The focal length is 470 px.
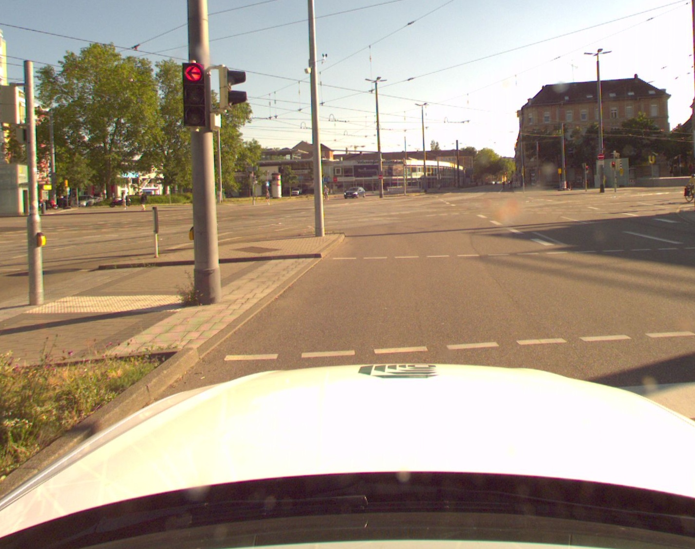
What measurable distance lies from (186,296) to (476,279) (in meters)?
4.38

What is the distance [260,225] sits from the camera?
20766 mm

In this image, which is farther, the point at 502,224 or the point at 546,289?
the point at 502,224

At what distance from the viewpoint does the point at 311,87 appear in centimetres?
1309

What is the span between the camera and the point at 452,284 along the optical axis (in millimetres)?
7401

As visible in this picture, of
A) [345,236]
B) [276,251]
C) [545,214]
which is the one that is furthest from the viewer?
[545,214]

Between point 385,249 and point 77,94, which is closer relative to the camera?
point 385,249

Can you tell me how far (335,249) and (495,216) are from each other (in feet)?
37.1

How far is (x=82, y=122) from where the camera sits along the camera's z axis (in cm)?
5699

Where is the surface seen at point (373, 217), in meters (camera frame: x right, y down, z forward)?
(1.34, -2.71, 22.71)

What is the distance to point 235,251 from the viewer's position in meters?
11.5

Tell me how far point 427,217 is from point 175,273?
1375cm

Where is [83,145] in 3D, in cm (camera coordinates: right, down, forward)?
(-3328, -1636, 6156)

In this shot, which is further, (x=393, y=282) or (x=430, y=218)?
(x=430, y=218)

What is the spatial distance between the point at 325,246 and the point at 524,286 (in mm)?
5587

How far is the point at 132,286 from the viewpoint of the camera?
27.7ft

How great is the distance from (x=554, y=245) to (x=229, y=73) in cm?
918

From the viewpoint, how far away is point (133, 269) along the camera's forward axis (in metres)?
10.3

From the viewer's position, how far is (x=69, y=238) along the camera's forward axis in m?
18.8

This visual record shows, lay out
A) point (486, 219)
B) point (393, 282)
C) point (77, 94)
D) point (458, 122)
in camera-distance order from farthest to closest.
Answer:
point (77, 94) → point (458, 122) → point (486, 219) → point (393, 282)

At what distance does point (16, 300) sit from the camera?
7.97 meters

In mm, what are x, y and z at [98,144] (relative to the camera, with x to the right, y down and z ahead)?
(-28393, -14935, 55529)

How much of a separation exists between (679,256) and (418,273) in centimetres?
581
